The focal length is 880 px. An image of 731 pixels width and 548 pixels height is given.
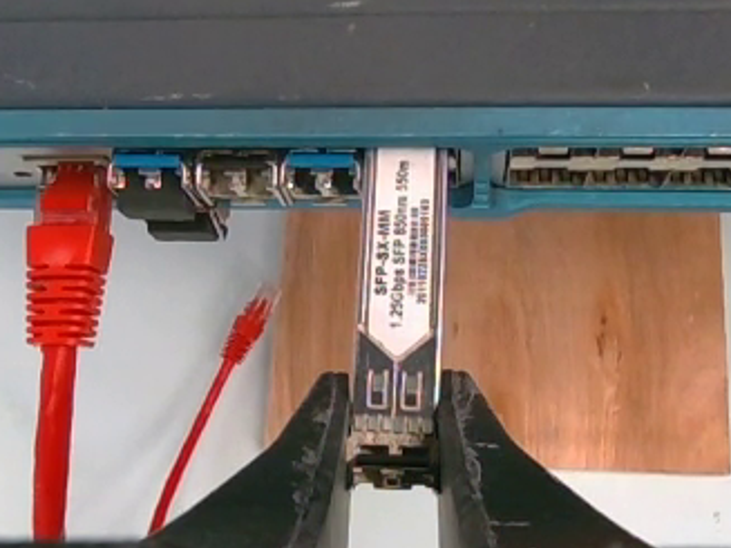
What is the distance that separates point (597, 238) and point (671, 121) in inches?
11.93

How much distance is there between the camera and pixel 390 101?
136 mm

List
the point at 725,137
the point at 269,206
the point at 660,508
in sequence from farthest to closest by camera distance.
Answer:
the point at 660,508, the point at 269,206, the point at 725,137

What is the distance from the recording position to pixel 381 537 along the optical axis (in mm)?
412

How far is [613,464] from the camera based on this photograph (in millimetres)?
398

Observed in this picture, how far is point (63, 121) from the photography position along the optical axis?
0.466ft

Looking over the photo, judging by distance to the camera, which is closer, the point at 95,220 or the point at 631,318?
the point at 95,220

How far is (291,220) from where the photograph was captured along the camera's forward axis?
451mm

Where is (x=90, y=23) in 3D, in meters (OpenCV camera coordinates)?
(-0.045, -0.041, 0.145)

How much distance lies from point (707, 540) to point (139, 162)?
0.345 metres

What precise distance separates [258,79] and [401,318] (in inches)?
1.73

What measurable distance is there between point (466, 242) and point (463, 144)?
0.978 ft

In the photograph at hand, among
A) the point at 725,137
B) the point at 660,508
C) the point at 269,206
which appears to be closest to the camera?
the point at 725,137

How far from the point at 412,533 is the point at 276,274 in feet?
0.481

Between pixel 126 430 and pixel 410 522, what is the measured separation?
0.151 m

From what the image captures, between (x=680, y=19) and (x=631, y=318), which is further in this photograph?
(x=631, y=318)

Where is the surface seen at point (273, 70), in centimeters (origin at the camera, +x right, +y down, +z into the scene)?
(-1.4, -3.2, 13.9)

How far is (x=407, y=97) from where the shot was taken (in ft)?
0.445

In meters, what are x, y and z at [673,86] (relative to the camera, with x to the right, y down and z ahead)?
(0.047, -0.029, 0.131)

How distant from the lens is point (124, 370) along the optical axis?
45.3cm

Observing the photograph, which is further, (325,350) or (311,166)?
(325,350)

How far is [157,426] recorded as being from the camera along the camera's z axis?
44.3 cm

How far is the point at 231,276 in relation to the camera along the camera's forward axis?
1.499 ft
